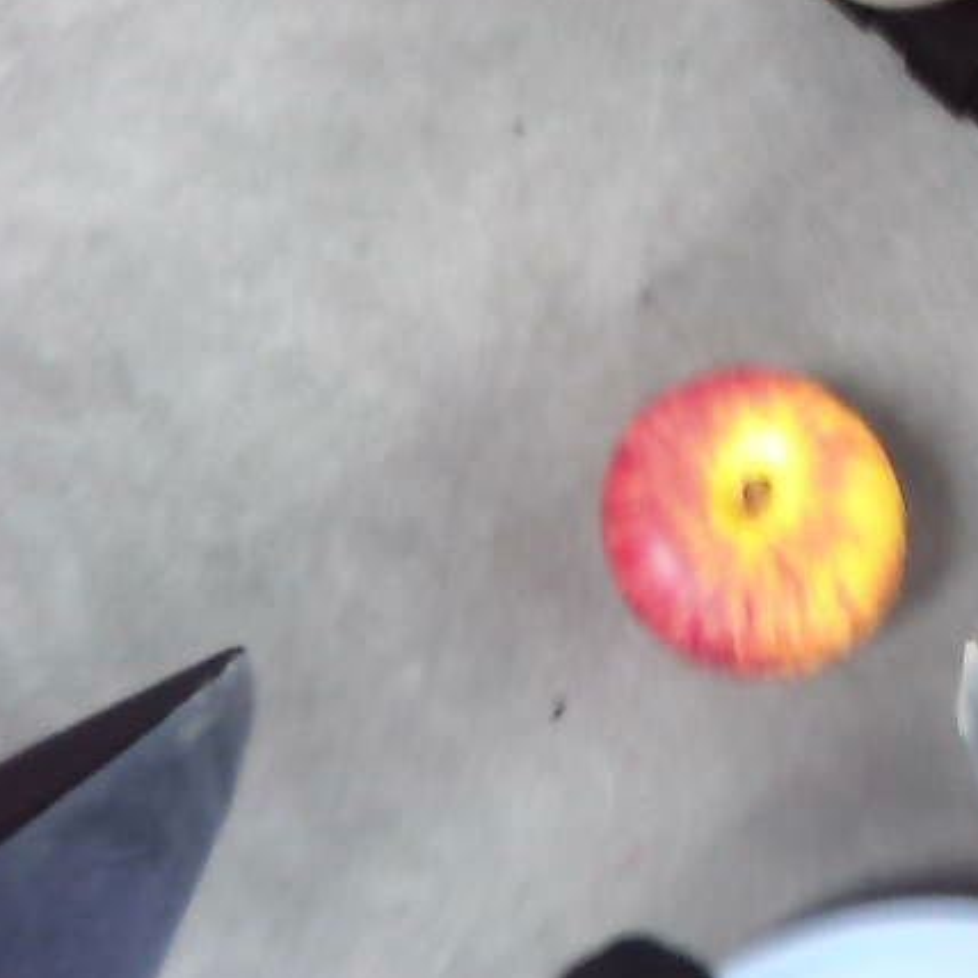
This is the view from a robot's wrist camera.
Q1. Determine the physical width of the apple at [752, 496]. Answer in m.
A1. Just about 0.068 m.

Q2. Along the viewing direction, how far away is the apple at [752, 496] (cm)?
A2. It's roughly 22.6 cm from the lens.

